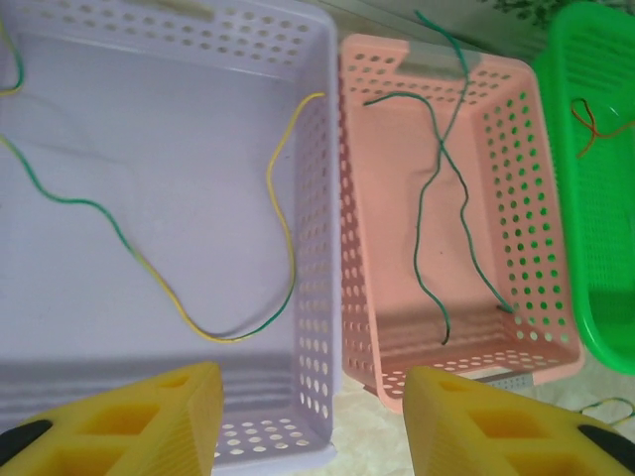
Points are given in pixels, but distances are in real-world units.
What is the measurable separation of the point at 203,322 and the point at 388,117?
0.904 ft

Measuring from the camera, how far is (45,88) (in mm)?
307

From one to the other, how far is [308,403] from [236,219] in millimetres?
162

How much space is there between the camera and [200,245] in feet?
1.079

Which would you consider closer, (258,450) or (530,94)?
(258,450)

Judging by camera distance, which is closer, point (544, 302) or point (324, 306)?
point (324, 306)

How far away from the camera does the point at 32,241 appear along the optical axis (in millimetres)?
288

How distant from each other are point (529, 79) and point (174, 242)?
369 millimetres

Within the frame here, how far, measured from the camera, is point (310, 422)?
291 millimetres

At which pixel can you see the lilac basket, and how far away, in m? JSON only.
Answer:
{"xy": [319, 198], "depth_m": 0.307}

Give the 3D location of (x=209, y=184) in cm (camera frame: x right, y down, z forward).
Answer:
(-8.8, -4.9, 33.9)

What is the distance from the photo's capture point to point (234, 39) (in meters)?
0.328

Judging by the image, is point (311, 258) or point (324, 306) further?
point (311, 258)

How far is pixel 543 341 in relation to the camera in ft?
1.222

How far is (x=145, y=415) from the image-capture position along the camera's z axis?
72 mm

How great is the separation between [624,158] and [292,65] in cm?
47.0

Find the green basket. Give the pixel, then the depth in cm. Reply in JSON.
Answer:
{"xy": [595, 258], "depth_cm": 47.7}

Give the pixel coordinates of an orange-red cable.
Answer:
[587, 123]

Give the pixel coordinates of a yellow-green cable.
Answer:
(269,174)

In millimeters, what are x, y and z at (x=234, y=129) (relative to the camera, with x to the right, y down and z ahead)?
(-69, -101, 354)

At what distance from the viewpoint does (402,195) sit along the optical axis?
0.401 meters
